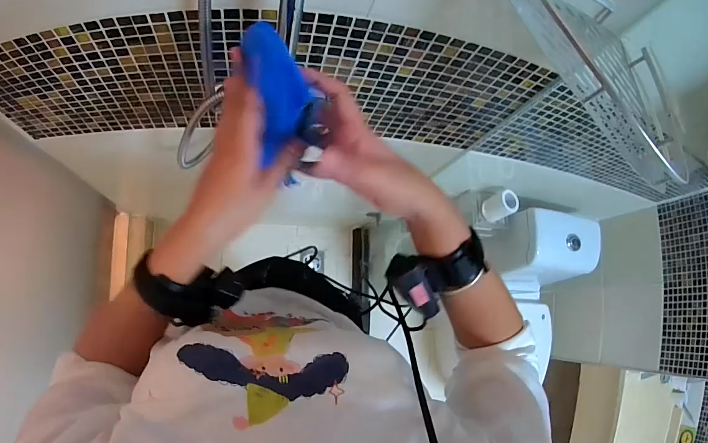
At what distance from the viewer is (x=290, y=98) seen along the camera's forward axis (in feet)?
0.920

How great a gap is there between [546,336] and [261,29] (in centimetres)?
124.9

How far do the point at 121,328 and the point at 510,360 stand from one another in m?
0.382

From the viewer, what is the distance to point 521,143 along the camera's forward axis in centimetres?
72.6

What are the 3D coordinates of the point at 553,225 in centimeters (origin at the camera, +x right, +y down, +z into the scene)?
(56.2, -0.9, 96.0)

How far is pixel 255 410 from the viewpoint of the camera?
0.220 m

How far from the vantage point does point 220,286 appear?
32.1 cm

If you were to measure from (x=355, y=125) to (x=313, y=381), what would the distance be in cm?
19.8

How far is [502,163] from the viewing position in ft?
3.224

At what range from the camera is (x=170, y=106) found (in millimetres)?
550

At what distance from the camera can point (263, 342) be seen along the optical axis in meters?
0.273

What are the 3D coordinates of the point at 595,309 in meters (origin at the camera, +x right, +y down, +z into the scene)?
(0.907, 0.263, 1.163)

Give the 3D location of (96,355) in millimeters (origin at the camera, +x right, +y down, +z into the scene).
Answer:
(-238, 123, 282)

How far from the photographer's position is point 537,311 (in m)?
1.150

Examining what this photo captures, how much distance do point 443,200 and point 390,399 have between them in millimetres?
167

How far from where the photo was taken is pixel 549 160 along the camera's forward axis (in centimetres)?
78.8

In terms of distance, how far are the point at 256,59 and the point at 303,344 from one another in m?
0.231
